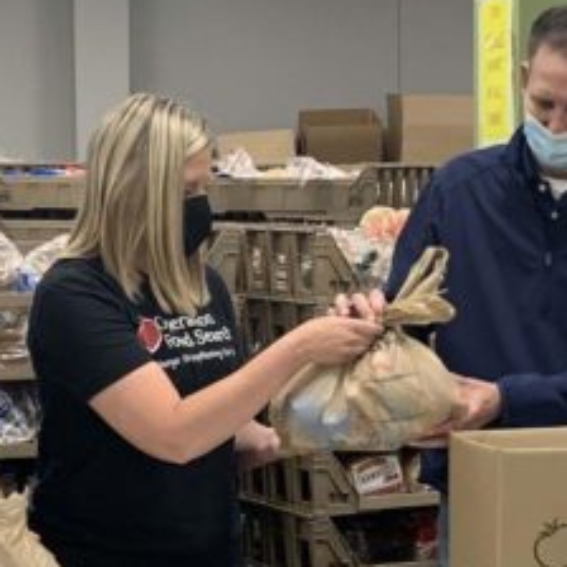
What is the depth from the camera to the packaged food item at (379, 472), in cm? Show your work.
Opposite edges: (348, 474), (404, 474)
Real span across the line of sight ≈ 12.5 cm
Apparent span = 404 - 348 = 56 px
Focal length ≈ 1740 px
Distance = focal length × real span / apparent span = 1740 × 12.5 / 56 = 388.4 cm
